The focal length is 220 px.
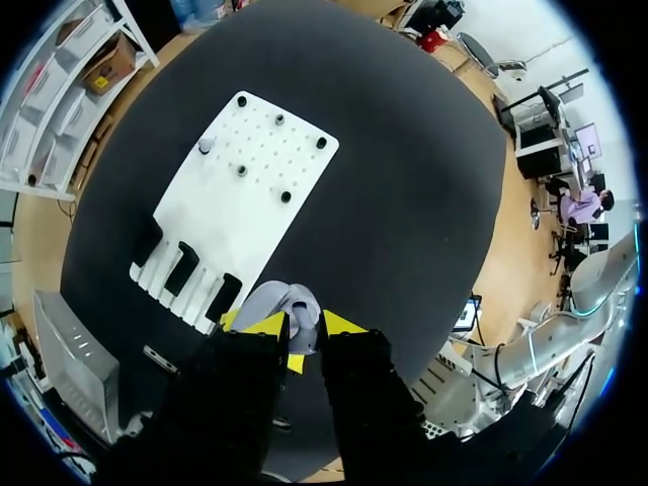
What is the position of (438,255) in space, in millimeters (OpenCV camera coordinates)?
(192, 30, 281)

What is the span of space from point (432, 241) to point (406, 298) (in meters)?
0.091

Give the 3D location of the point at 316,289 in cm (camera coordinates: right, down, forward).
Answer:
(0.6, 6.4, 25.3)

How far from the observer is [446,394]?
0.327 metres

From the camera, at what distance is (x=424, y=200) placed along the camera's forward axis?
276 mm

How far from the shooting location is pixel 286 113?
0.241m

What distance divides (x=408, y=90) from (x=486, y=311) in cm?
152.0

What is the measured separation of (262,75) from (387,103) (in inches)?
7.56

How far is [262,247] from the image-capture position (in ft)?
0.788

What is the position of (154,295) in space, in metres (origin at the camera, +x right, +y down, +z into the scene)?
(-0.203, 0.077, 0.215)

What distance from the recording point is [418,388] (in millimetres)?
424

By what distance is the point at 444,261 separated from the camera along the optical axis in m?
0.283

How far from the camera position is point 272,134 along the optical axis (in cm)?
23.9

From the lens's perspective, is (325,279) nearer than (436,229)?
Yes

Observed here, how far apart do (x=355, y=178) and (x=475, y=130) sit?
32.1 centimetres

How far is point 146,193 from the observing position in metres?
0.222

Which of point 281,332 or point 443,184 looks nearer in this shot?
point 281,332

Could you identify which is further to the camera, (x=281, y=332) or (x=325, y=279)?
(x=325, y=279)

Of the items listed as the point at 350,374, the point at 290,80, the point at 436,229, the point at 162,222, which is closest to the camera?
the point at 350,374

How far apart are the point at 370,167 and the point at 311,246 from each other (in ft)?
0.421

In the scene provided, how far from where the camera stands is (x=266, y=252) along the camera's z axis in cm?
24.1

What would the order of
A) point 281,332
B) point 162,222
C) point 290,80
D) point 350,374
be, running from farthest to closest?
point 290,80 > point 162,222 > point 281,332 > point 350,374

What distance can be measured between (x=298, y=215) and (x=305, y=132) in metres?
0.105
